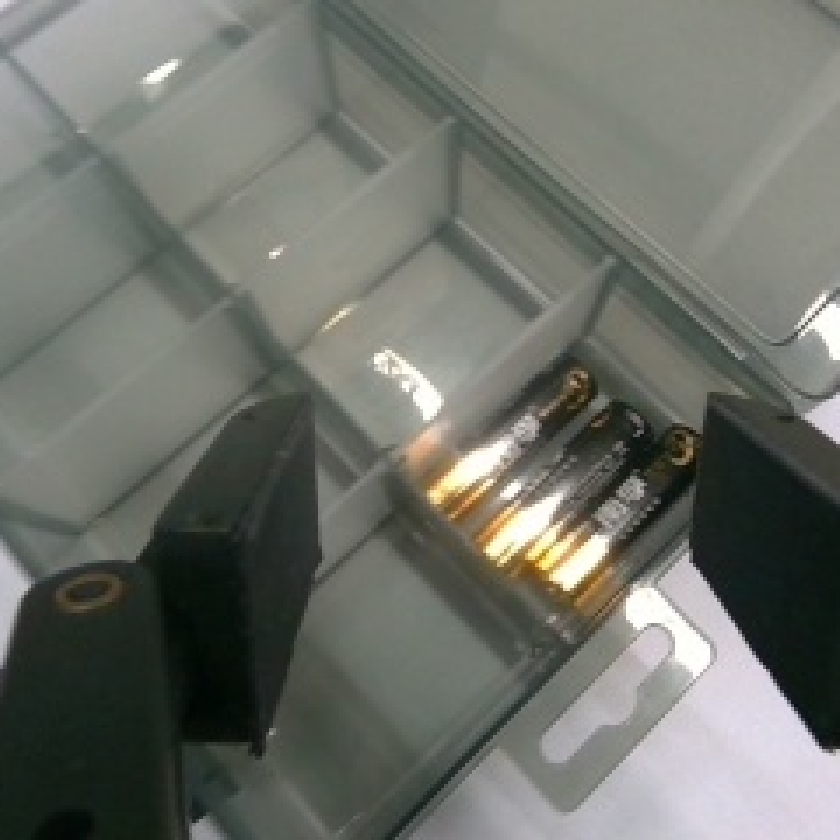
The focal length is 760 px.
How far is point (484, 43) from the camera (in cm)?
22.2
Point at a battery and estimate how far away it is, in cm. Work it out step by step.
Location: (568, 484)
Endpoints: (484, 547), (643, 420)
Apparent span = sqrt((643 - 484)^2 + (547 - 420)^2) = 203 px
Real span ≈ 4.6 cm
Depth = focal length * real span / apparent span = 760 * 4.6 / 203 = 17.2 cm
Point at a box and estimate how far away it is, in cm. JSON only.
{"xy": [183, 208], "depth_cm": 19.9}
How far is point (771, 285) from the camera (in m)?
0.20
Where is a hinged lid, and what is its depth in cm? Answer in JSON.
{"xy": [789, 141], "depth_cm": 21.0}
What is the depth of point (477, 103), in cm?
17.4
